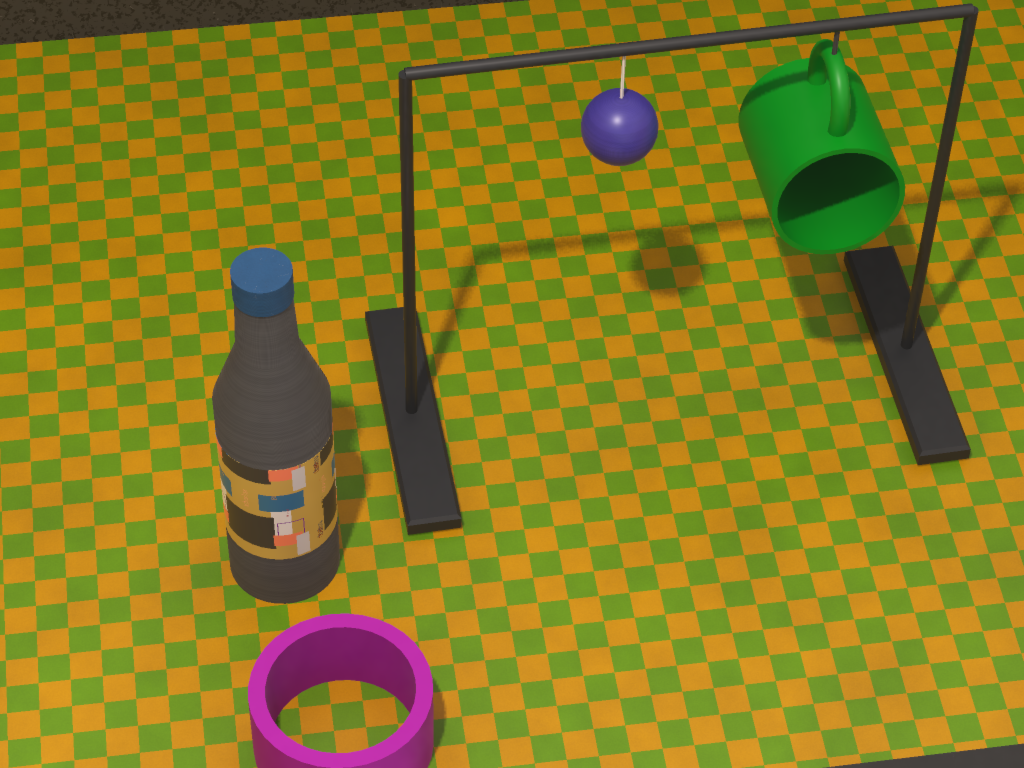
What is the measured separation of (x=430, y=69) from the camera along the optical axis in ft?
4.285

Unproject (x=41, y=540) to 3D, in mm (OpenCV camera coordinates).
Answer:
(-258, 86, 1454)

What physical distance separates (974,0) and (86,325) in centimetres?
62.9

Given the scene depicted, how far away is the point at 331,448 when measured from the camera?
1366 millimetres

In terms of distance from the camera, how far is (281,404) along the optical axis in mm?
1315

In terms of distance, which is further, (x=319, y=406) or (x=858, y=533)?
(x=858, y=533)

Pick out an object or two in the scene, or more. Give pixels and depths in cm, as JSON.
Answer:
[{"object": "bottle", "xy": [275, 441], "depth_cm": 132.4}, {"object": "mug", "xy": [810, 130], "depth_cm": 136.7}]

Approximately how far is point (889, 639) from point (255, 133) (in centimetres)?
52.6

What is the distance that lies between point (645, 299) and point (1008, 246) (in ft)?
0.743

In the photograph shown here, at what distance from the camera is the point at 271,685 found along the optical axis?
1.354m

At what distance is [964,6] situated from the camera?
1.342 m

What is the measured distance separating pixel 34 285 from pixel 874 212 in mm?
506

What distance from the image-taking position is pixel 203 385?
1528mm

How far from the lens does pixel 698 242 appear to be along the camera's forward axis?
1.608 metres

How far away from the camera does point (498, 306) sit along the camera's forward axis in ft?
5.155

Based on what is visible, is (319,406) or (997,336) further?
(997,336)

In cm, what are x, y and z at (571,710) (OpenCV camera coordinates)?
(3.1, 17.1, 138.7)

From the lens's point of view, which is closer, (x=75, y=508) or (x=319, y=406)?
(x=319, y=406)
